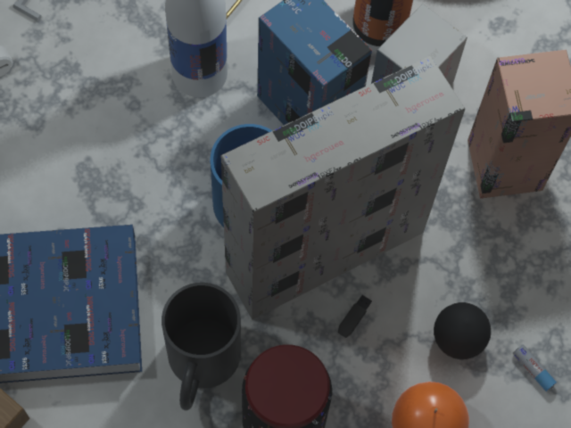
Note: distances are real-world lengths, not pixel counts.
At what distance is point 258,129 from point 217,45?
106 mm

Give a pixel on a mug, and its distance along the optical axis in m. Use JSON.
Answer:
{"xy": [202, 332], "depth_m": 1.337}

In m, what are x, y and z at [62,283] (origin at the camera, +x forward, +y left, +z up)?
(1.322, 0.219, -0.069)

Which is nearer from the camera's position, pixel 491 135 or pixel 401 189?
pixel 401 189

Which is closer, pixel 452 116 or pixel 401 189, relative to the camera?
pixel 452 116

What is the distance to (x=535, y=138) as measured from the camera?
50.34 inches

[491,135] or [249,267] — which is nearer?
[249,267]

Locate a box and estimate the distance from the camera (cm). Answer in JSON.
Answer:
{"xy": [522, 123], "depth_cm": 124.1}

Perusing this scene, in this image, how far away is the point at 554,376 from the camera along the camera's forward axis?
1334 millimetres

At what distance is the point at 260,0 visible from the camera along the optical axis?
1.49m

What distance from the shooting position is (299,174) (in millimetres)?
1095

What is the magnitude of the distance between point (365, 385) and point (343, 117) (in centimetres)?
32.7

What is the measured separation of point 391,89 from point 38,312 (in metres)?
0.43

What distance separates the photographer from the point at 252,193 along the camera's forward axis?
1.09 metres

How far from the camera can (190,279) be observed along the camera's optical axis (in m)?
1.36

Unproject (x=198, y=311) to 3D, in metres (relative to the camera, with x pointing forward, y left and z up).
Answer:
(1.319, 0.085, -0.096)

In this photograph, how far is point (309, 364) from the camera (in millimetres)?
1195

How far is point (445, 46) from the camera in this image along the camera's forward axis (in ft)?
4.46

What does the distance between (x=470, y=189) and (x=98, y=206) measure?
38.8 centimetres
